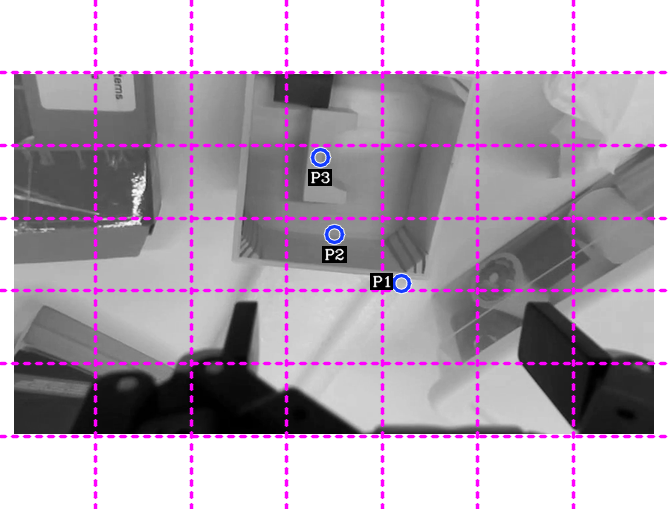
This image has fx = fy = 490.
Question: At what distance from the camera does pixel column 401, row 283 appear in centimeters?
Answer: approx. 43.6 cm

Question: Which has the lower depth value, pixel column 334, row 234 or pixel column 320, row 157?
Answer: pixel column 320, row 157

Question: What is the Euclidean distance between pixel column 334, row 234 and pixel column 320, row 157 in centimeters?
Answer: approx. 7.5 cm

